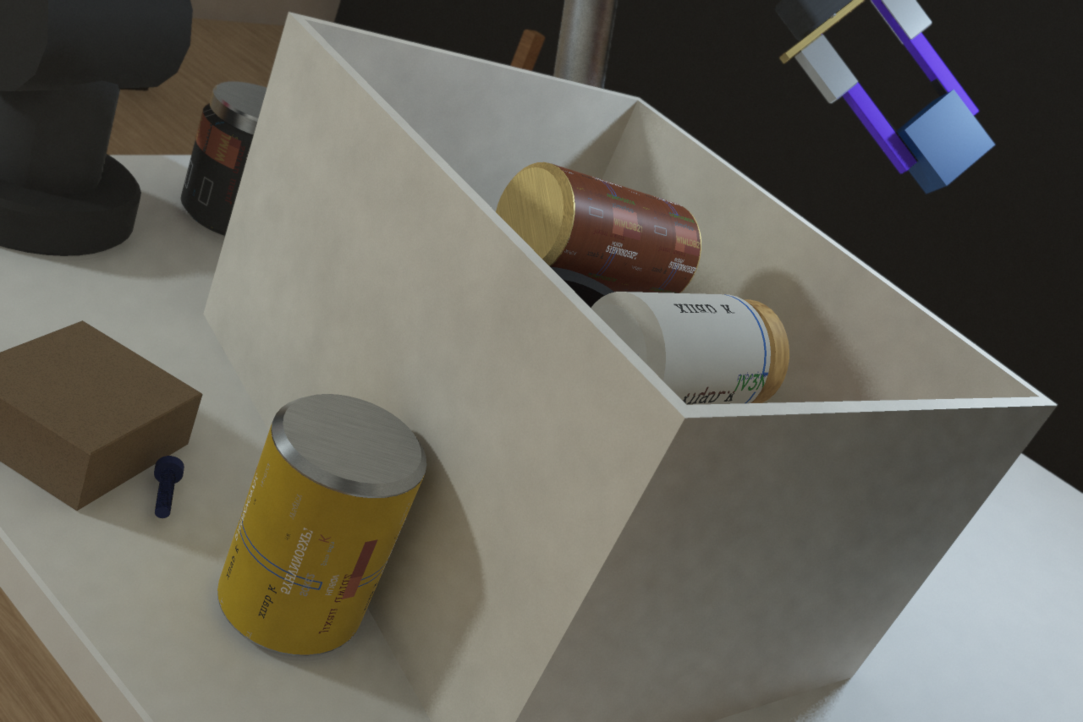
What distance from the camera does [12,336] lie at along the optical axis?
2.045 feet

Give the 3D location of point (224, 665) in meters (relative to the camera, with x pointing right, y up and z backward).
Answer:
(-0.147, -0.142, -0.481)

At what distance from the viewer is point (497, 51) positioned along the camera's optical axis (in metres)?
4.04

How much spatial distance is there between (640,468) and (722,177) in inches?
15.77

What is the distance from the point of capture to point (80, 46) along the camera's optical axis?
0.65m

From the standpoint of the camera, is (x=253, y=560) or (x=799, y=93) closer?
(x=253, y=560)

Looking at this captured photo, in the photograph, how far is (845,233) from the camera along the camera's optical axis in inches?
137.10

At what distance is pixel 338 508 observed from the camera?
0.45 m

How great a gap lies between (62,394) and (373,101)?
0.22 meters

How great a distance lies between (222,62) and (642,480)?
350.5 centimetres

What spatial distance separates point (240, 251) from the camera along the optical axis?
0.68 metres

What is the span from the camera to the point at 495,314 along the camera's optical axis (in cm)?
46.6

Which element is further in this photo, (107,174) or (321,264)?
(107,174)

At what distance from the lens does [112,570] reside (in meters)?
0.50

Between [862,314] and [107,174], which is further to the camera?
[107,174]

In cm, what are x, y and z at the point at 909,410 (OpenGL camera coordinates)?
(16.8, -2.3, -47.3)

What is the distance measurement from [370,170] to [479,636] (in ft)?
0.82

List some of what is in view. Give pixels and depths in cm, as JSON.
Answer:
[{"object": "bolt", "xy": [167, 480], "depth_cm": 55.4}, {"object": "block", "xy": [943, 141], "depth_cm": 79.5}]
